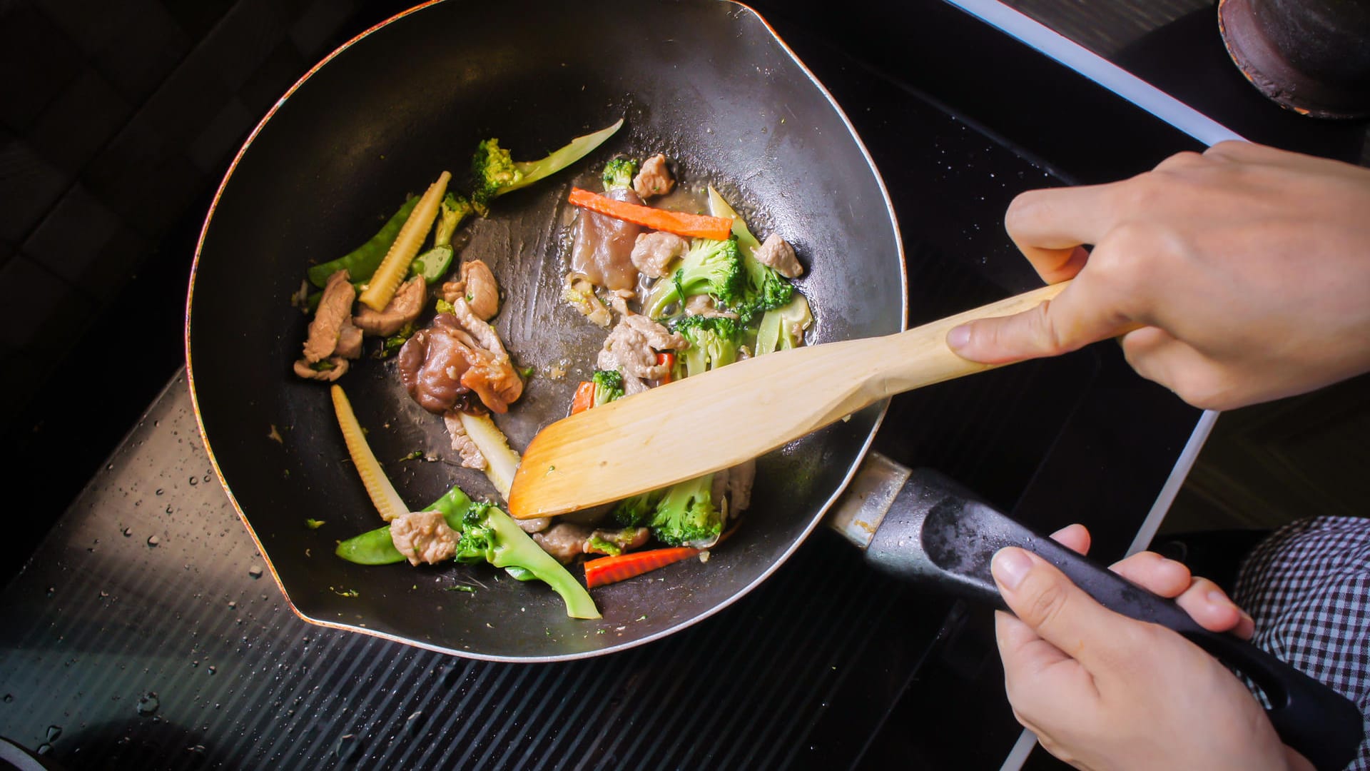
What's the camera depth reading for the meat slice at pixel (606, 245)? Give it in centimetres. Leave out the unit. 33.5
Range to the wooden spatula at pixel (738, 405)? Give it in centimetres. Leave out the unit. 26.0
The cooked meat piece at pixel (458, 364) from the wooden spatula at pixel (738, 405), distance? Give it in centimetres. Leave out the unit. 11.6
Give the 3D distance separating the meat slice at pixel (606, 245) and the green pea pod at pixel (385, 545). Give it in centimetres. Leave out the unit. 14.5
